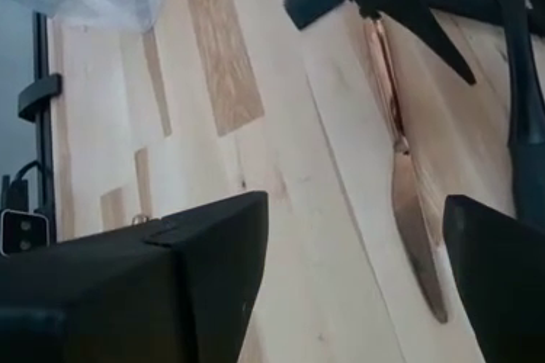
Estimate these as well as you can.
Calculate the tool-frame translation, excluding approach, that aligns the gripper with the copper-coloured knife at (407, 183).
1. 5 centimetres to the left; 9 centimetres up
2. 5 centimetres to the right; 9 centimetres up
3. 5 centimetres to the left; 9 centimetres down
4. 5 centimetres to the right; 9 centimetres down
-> 4
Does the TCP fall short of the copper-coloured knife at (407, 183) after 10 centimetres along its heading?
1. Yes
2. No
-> 1
